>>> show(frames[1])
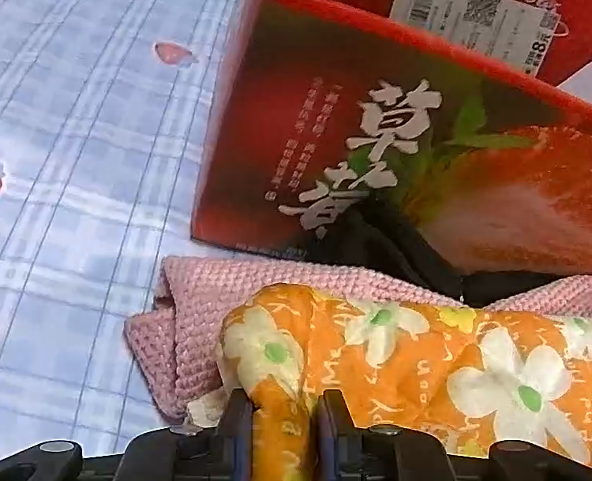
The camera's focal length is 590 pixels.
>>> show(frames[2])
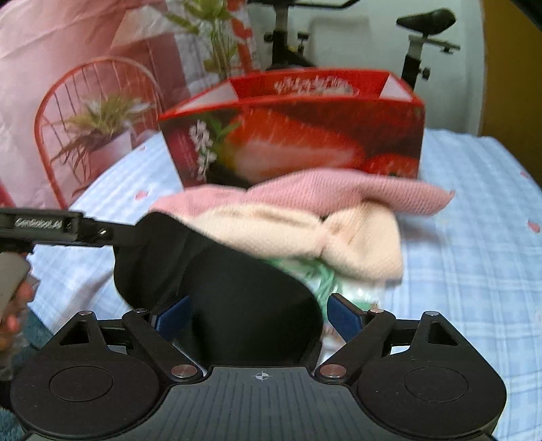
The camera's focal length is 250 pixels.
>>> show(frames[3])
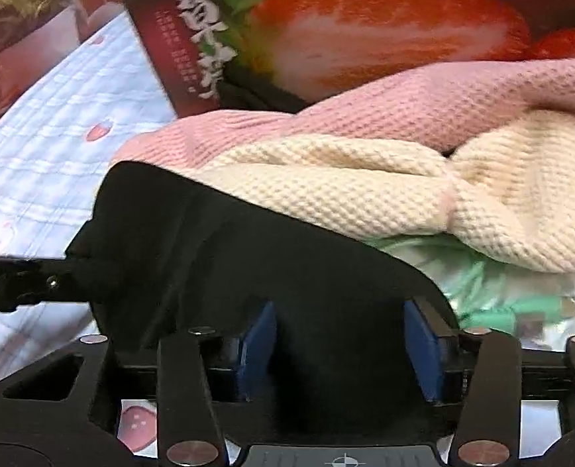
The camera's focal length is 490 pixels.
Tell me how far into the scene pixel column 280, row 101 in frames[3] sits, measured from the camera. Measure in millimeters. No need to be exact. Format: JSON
{"value_mm": 279}
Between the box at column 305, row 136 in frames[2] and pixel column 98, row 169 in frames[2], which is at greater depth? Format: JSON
{"value": "pixel column 98, row 169 in frames[2]"}
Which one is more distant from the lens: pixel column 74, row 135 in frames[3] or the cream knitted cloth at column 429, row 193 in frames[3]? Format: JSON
{"value": "pixel column 74, row 135 in frames[3]"}
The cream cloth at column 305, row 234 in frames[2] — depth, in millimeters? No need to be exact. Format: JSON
{"value_mm": 201}
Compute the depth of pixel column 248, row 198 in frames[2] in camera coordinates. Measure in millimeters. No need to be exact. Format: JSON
{"value_mm": 247}
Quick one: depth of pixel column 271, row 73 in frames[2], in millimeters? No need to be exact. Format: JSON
{"value_mm": 387}
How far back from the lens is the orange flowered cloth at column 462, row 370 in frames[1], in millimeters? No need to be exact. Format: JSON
{"value_mm": 180}
